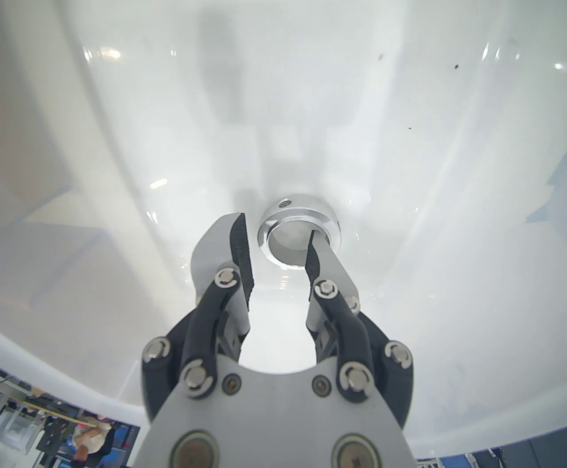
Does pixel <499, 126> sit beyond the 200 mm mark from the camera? No
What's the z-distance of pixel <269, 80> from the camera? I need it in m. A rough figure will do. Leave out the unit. 0.09
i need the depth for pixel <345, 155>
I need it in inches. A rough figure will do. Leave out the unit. 4
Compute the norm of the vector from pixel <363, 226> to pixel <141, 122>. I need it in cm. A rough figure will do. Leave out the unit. 14
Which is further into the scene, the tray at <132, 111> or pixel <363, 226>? pixel <363, 226>
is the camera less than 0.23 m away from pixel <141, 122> Yes
